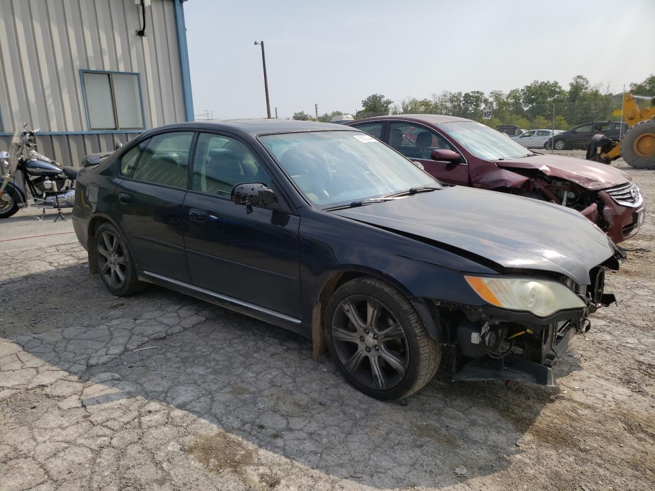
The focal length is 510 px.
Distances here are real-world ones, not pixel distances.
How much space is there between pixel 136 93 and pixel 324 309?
34.0 feet

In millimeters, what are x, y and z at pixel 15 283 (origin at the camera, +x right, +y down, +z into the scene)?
(-3267, 399, 5367)

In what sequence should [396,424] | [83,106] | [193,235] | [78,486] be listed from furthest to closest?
[83,106] > [193,235] > [396,424] > [78,486]

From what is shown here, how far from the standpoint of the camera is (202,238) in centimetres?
385

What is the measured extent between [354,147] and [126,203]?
2.06 m

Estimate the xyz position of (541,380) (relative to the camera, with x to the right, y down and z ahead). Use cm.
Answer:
(111, 71, 267)

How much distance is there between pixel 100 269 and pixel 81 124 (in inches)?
288

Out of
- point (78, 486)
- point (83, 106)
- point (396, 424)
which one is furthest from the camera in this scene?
point (83, 106)

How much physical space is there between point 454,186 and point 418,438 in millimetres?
2221

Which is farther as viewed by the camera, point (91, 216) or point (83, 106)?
point (83, 106)

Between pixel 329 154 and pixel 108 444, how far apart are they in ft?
7.82

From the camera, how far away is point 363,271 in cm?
298

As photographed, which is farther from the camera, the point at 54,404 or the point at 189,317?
the point at 189,317

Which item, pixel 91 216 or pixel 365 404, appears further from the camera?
pixel 91 216

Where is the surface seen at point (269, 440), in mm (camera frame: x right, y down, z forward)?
(-307, 1041, 2732)

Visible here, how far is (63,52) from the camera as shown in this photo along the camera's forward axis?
1049 centimetres

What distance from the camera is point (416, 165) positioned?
4504 millimetres

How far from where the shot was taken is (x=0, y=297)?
4.96 m

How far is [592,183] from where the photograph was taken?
5.64 meters

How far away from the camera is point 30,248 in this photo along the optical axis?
6.73 m

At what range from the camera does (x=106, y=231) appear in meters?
4.82

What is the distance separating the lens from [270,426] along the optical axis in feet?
9.38

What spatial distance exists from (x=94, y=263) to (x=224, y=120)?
6.88 feet
